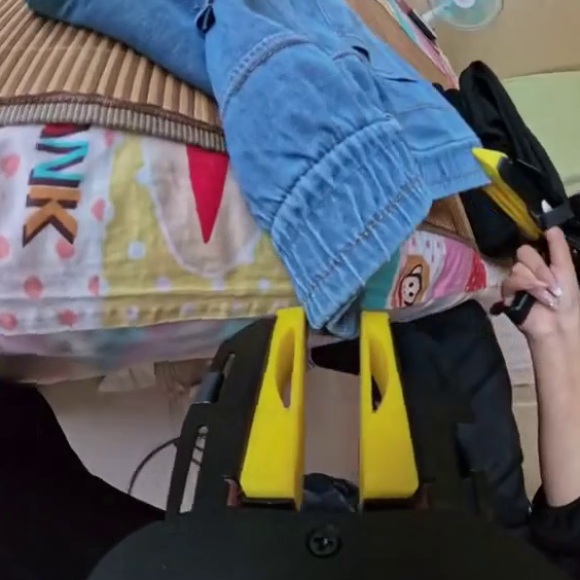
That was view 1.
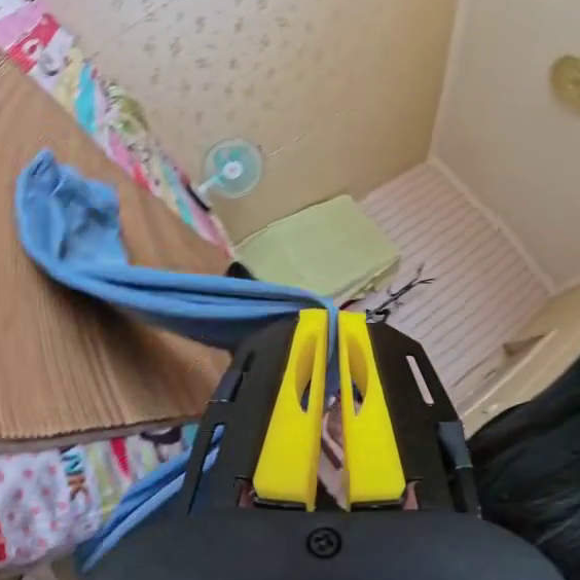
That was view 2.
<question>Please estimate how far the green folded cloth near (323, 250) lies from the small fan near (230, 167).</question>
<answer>Approximately 49.6 inches</answer>
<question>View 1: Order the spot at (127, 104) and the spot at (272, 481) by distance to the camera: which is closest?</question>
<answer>The spot at (272, 481)</answer>
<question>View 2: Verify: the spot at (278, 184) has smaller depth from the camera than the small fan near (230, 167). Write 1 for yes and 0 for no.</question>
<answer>0</answer>
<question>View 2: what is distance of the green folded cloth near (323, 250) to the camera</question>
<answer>Approximately 107.8 inches</answer>
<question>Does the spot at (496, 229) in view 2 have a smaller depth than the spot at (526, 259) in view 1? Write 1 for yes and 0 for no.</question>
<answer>0</answer>
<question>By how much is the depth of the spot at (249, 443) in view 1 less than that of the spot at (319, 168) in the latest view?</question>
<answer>99.0 inches</answer>
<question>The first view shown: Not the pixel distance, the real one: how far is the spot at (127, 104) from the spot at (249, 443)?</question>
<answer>Approximately 5.6 inches</answer>
